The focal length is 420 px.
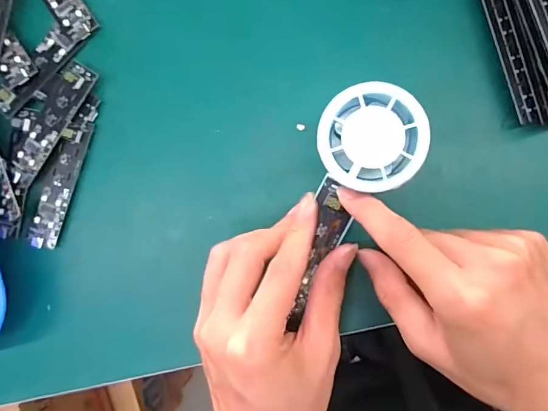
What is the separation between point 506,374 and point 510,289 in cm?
4.1

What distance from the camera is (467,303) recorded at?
0.180m

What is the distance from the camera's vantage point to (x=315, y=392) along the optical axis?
0.216m

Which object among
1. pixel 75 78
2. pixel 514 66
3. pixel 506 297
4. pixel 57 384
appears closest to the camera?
pixel 506 297

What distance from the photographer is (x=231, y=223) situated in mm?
287

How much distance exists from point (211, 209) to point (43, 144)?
123 mm

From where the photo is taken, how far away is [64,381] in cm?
31.4

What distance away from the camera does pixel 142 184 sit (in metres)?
0.295

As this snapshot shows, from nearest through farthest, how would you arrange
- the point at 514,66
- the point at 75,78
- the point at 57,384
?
the point at 514,66
the point at 75,78
the point at 57,384

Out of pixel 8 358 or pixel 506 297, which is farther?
pixel 8 358

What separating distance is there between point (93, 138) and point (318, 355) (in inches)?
8.27

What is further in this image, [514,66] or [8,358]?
[8,358]

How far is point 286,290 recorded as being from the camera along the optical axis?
0.211 metres

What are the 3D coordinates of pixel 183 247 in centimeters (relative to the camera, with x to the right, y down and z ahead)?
(-6.3, 2.9, 29.5)

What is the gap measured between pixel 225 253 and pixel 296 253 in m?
0.042

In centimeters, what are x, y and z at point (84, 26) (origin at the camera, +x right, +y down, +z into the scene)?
(-13.3, -12.6, 28.9)

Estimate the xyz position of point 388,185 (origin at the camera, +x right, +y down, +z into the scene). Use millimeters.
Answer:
(61, -11, 219)

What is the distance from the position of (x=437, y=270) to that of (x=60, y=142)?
0.255 m

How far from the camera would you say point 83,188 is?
0.974 ft

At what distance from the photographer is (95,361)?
31.2cm

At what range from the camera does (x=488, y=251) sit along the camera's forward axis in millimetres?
192

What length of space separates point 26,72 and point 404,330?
295 mm
